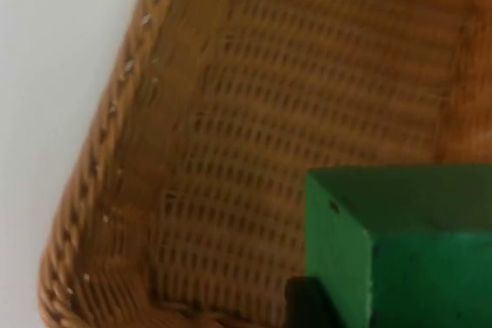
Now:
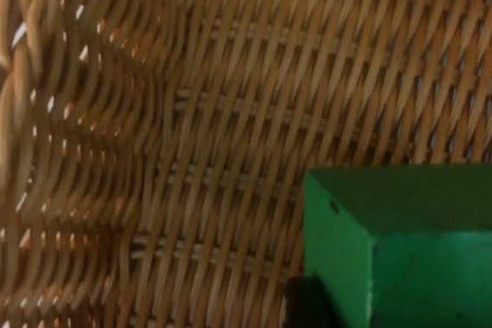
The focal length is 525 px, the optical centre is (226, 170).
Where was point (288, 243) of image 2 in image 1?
[258, 197]
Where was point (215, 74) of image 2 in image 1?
[222, 100]
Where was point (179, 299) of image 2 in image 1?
[193, 224]
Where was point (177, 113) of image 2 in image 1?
[199, 120]
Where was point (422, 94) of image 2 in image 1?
[339, 119]
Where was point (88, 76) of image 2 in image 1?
[160, 91]
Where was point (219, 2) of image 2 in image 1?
[227, 61]
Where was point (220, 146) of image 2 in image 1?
[223, 140]
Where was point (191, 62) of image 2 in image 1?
[209, 92]
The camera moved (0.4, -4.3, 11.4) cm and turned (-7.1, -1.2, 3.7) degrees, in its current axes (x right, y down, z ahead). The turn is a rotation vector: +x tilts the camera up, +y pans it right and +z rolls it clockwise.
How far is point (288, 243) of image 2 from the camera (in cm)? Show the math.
Same point in image 1: (258, 197)
Lens distortion: small
With the camera's turn undone = (258, 197) rotated by (7.1, 1.2, -3.7) degrees = (269, 129)
Parallax in y = 129 - 243 = -114 px
Pixels from centre = 129 - 170 = -41 px
Depth = (focal length · move down - pixels from centre · move ahead) / parallax = (525 · (-4.3) - (-41) · 11.4) / (-114) = (-2257.5 - (-467.4)) / (-114) = -1790.1 / (-114) = 15.7 cm
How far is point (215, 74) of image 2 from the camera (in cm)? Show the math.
Same point in image 1: (222, 100)
Lens distortion: small
With the camera's turn undone = (222, 100) rotated by (7.1, 1.2, -3.7) degrees = (226, 32)
Parallax in y = 32 - 74 = -42 px
Pixels from centre = 32 - 170 = -138 px
Depth = (focal length · move down - pixels from centre · move ahead) / parallax = (525 · (-4.3) - (-138) · 11.4) / (-42) = (-2257.5 - (-1573.2)) / (-42) = -684.3 / (-42) = 16.3 cm
